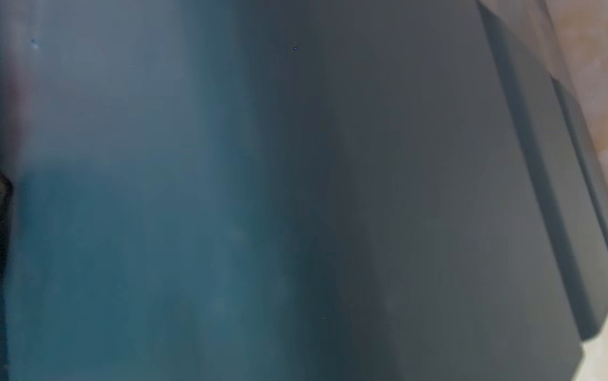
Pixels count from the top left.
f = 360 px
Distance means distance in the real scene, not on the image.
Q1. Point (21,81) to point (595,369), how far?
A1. About 0.281m.

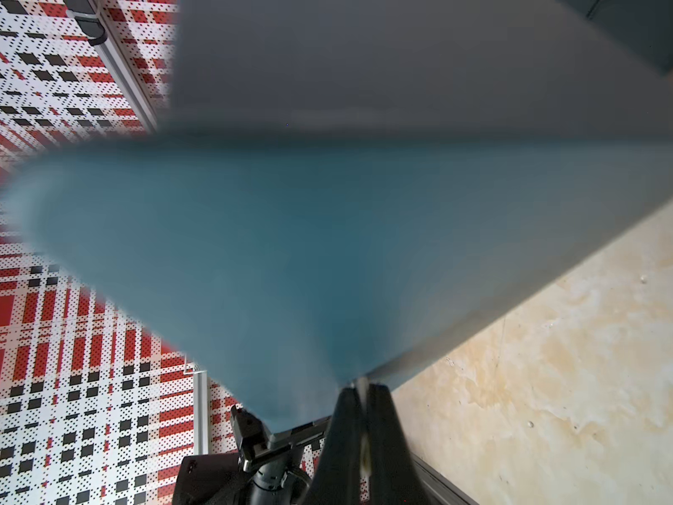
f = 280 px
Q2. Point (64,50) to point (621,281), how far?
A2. About 0.808m.

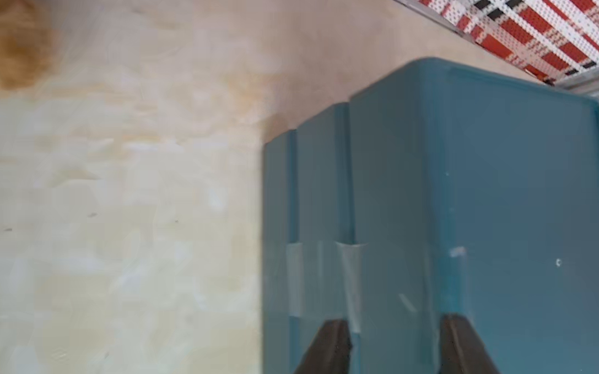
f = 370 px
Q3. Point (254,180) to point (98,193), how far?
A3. About 0.110m.

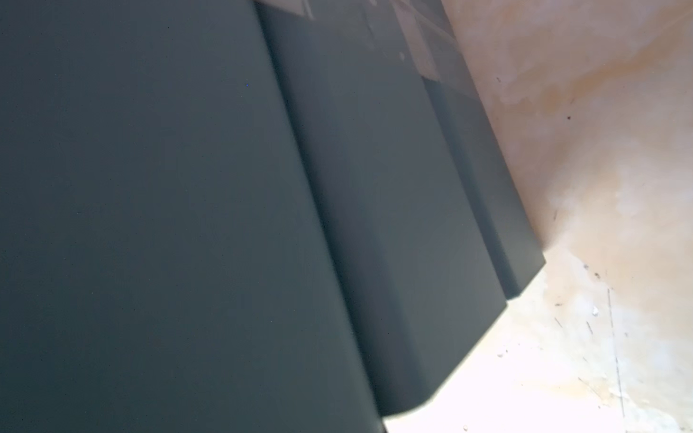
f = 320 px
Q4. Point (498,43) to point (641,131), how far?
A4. About 0.079m.

